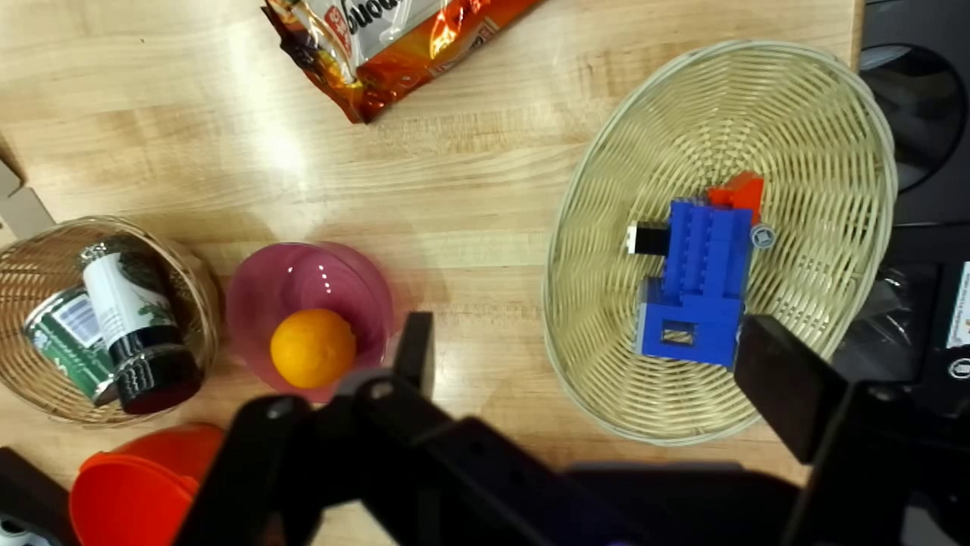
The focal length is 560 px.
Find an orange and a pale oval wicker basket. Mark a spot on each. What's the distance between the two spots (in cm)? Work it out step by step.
Orange: pixel (312, 349), depth ≈ 36.3 cm
Pale oval wicker basket: pixel (602, 250), depth ≈ 34.3 cm
Gap across the image ≈ 19.6 cm
Depth gap = 36.3 - 34.3 = 2.0 cm
Straight-line distance = √(gap across the image² + depth gap²) = √(19.6² + 2.0²) = 19.7 cm
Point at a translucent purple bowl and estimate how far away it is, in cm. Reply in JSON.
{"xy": [326, 276], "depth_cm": 41.4}
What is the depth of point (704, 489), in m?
0.089
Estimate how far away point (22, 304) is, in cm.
43.2
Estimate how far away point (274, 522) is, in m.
0.081
